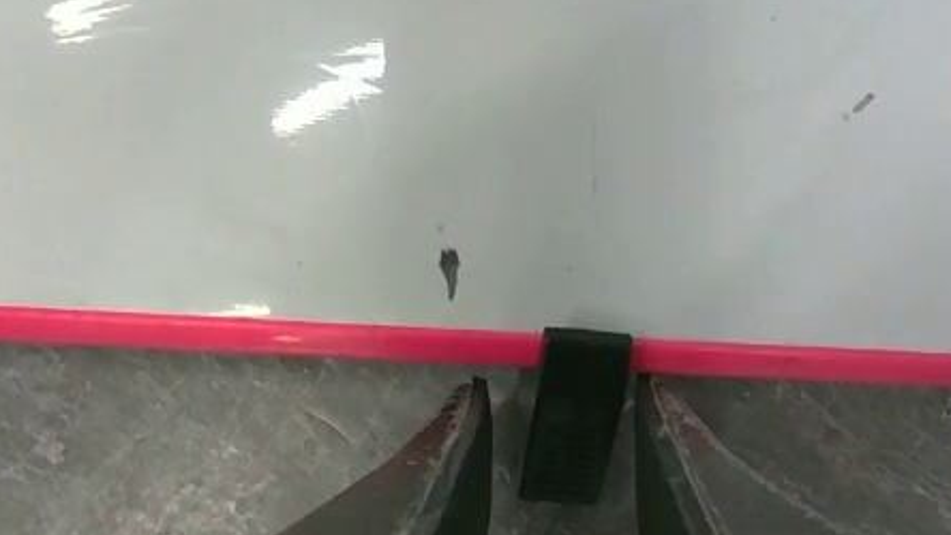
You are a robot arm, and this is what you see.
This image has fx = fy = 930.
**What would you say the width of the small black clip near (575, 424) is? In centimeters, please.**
1.3 centimeters

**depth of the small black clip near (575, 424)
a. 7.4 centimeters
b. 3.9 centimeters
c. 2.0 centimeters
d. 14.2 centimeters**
d

